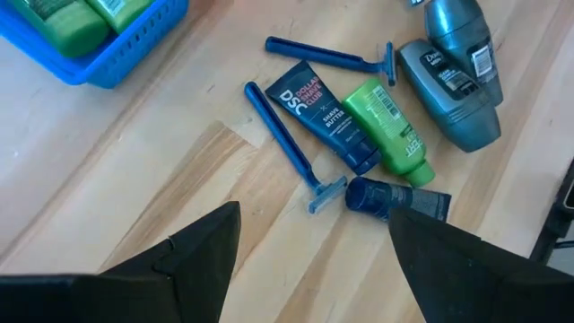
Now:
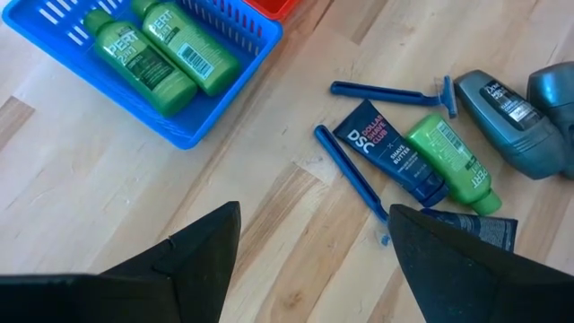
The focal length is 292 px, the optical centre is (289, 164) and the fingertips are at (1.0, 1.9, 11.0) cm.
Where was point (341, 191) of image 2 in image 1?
[271, 155]
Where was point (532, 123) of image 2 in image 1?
[467, 92]
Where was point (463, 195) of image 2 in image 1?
[396, 164]
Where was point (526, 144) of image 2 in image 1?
[460, 114]
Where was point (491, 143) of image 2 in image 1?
[427, 112]
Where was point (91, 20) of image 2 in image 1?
out of view
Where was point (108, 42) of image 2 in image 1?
out of view
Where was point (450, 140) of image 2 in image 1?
[386, 106]
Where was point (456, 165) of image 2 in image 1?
[391, 132]
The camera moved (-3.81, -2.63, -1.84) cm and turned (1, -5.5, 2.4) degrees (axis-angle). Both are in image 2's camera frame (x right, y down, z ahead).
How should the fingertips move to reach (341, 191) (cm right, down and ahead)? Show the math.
Match in image 1: (271, 155)
Lens distortion: small
Without the rotation = (271, 155) rotated by (-1, 5.5, -2.4) degrees = (299, 160)
Shift in x = 299 - 341 = -42 px
Pixels from centre = 299 - 289 = 10 px
Depth = (focal length * move right - pixels from centre * move ahead) / shift = (292 * (-3.81) - 10 * (-1.84)) / (-42) = (-1112.52 - (-18.4)) / (-42) = -1094.12 / (-42) = 26.1 cm
Right of the camera = (x - centre x) * depth / focal length = (341 - 289) * 26.1 / 292 = 4.6 cm
Down from the camera = (y - centre y) * depth / focal length = (191 - 164) * 26.1 / 292 = 2.4 cm
From the fingertips = (right, down, depth) - fingertips = (4.6, 2.4, 26.1) - (1.0, 1.9, 11.0) = (3.6, 0.5, 15.1) cm
Is that point where the fingertips would close? no
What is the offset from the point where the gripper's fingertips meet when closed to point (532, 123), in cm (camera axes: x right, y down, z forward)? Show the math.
Match in image 1: (467, 92)
Lens distortion: small
Without the rotation = (467, 92) rotated by (-1, 5.5, -2.4) degrees = (504, 84)
Shift in y = 84 - 123 = -39 px
Pixels from centre = 84 - 164 = -80 px
Depth = (focal length * move down - pixels from centre * move ahead) / shift = (292 * (-2.63) - (-80) * (-1.84)) / (-39) = (-767.96 - 147.2) / (-39) = -915.16 / (-39) = 23.5 cm
Right of the camera: about 19.9 cm
Down from the camera: about -3.3 cm
From the fingertips = (right, down, depth) - fingertips = (19.9, -3.3, 23.5) - (1.0, 1.9, 11.0) = (18.9, -5.2, 12.5) cm
Is that point where the fingertips would close? no
